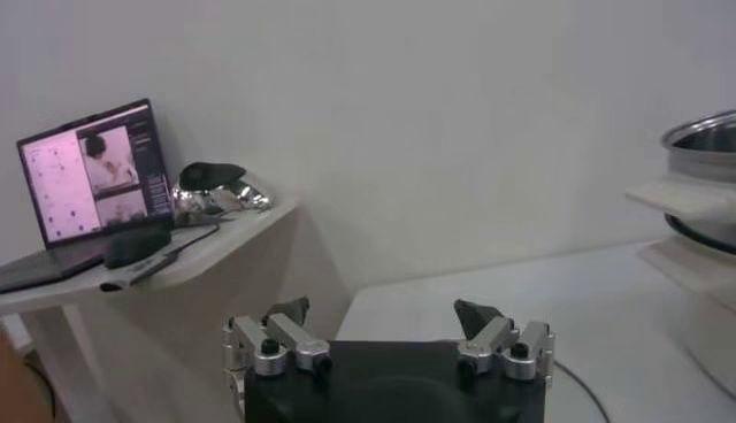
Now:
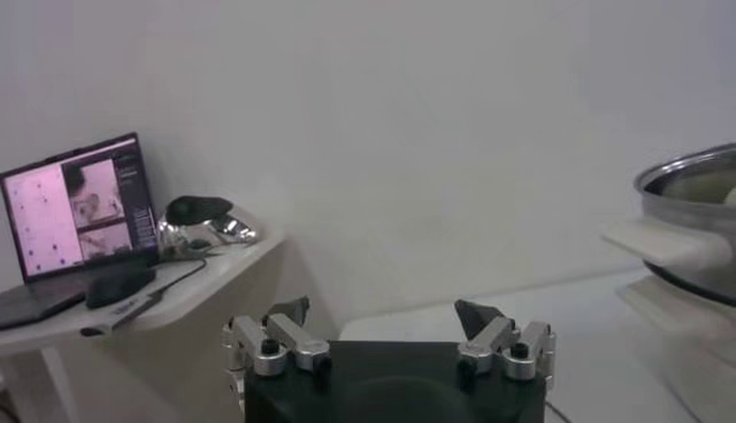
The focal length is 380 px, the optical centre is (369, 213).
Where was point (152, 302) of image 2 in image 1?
[168, 261]
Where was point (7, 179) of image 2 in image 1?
[24, 147]
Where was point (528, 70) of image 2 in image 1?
[549, 30]
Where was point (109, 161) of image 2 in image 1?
[123, 128]
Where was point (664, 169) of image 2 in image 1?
[694, 127]
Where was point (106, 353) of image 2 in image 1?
[126, 317]
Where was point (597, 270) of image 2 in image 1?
[614, 239]
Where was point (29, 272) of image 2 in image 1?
[50, 239]
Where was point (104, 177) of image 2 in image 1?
[118, 144]
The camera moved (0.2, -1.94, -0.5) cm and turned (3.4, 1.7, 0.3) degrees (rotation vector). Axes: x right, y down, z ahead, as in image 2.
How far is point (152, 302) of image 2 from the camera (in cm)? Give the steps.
Match in image 1: (168, 261)
Lens distortion: small
With the camera's turn undone = (168, 261) rotated by (-3.4, -1.7, -0.3) degrees = (152, 286)
Disparity in y = 286 - 302 = -16 px
Pixels from centre = 286 - 213 = 73 px
Depth = (focal length * move down - pixels from centre * move ahead) / disparity = (380 * (-1.94) - 73 * (-0.5)) / (-16) = (-737.2 - (-36.5)) / (-16) = -700.7 / (-16) = 43.8 cm
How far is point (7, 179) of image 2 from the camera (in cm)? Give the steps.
Match in image 1: (24, 147)
Lens distortion: small
With the camera's turn undone = (24, 147) rotated by (-3.4, -1.7, -0.3) degrees = (6, 170)
Disparity in y = 170 - 179 = -9 px, too small to triangulate
Estimated depth: about 79.2 cm
